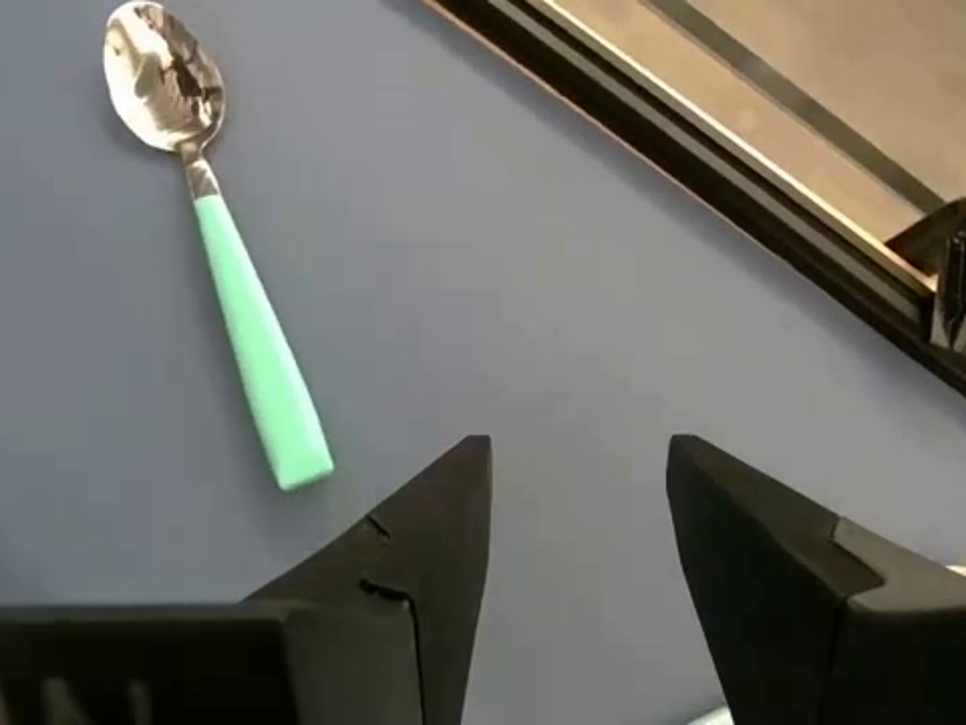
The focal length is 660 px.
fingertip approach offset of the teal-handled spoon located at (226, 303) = 12.2 centimeters
